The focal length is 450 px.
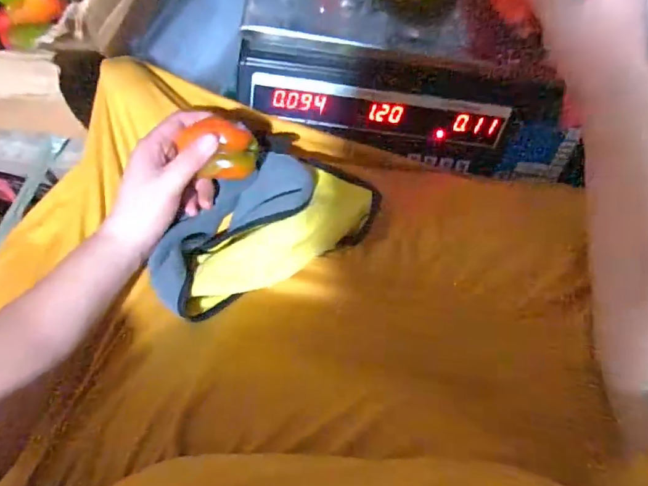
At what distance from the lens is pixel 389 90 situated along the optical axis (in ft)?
1.423

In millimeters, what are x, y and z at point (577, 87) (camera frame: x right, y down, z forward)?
(175, -110, 345)

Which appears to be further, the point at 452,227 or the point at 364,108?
the point at 364,108

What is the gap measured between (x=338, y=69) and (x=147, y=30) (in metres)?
0.207

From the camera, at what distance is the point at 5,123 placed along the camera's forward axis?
433mm

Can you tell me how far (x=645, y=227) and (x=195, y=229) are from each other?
1.034ft

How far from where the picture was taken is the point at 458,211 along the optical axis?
0.396 m

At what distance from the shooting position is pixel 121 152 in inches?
15.47

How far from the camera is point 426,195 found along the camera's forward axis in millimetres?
408

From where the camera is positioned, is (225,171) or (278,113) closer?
(225,171)

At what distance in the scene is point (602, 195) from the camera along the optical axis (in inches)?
13.21

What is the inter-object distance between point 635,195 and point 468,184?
11.7cm

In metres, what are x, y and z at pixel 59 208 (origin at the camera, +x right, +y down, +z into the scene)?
(-0.270, -0.035, 0.428)

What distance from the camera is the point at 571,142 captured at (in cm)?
35.8

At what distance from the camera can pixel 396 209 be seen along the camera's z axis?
404mm

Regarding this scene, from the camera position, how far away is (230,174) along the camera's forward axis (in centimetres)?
36.1

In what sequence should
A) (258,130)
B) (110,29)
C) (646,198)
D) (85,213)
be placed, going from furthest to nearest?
(258,130) → (85,213) → (110,29) → (646,198)

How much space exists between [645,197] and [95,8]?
0.405 m

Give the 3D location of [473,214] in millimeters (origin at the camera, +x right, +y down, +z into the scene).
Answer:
(119, -24, 391)

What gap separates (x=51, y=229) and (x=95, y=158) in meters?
0.099

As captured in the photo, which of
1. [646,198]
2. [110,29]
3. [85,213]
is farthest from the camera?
[85,213]

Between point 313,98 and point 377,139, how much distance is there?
2.91 inches
